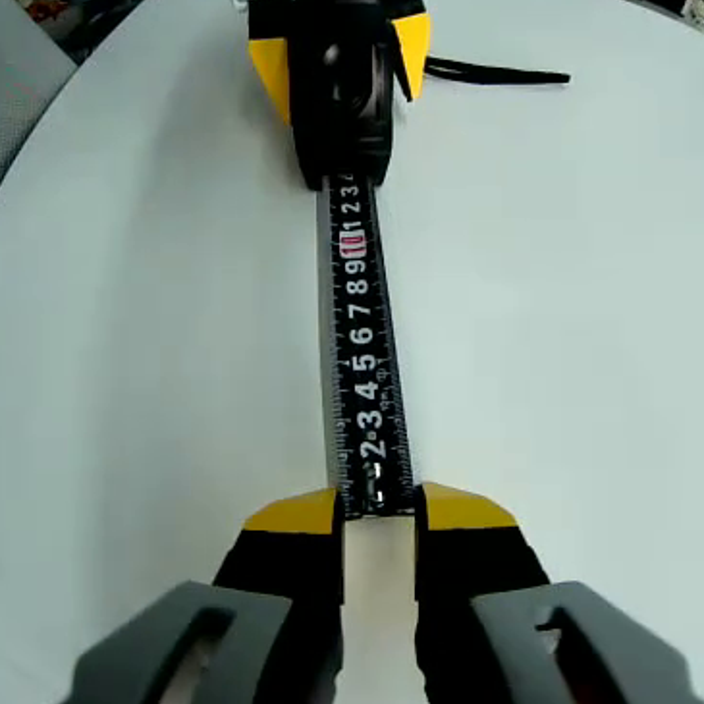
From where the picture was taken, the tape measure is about 13 centimetres away.
